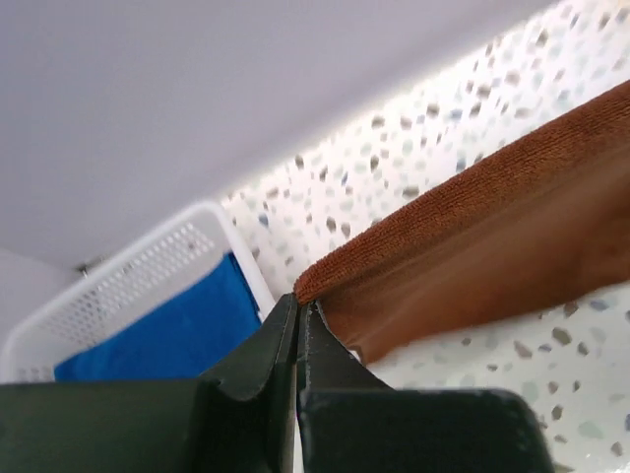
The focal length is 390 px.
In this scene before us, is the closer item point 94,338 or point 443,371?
point 443,371

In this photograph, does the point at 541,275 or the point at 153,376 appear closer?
the point at 541,275

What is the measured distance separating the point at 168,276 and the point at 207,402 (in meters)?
0.522

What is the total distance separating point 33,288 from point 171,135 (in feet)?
1.067

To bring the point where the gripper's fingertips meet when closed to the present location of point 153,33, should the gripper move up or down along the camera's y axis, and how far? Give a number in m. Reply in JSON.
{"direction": "up", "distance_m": 0.238}

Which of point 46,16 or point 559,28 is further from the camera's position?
point 559,28

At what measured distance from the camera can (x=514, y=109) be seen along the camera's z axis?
497 mm

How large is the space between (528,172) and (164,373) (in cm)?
46.5

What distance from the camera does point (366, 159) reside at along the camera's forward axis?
540mm

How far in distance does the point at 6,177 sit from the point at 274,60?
35.9cm

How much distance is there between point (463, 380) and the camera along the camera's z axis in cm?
40.3

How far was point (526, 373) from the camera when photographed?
1.270 ft

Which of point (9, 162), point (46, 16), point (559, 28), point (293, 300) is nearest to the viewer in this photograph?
point (293, 300)

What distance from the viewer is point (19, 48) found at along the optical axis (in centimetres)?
35.9

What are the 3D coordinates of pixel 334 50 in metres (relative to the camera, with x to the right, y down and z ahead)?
(0.017, -0.248, 0.502)

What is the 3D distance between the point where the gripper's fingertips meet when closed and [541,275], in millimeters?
334

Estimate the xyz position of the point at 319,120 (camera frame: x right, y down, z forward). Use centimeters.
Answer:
(-0.3, -18.2, 58.8)

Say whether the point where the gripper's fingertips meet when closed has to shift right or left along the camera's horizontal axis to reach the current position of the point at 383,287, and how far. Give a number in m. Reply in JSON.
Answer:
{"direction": "right", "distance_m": 0.033}

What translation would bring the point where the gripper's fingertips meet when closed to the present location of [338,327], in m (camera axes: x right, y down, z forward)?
(0.015, 0.014, 0.019)

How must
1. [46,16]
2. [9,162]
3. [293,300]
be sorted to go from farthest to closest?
[9,162] → [46,16] → [293,300]

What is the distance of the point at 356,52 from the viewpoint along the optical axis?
1.703 ft

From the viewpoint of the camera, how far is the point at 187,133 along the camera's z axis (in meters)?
0.519

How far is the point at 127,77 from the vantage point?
42.1 cm

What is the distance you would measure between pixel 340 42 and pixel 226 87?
0.157m

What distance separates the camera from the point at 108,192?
1.806 feet

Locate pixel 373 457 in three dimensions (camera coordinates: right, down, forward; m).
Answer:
(0.004, 0.017, 0.030)

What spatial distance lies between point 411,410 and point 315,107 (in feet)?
1.907
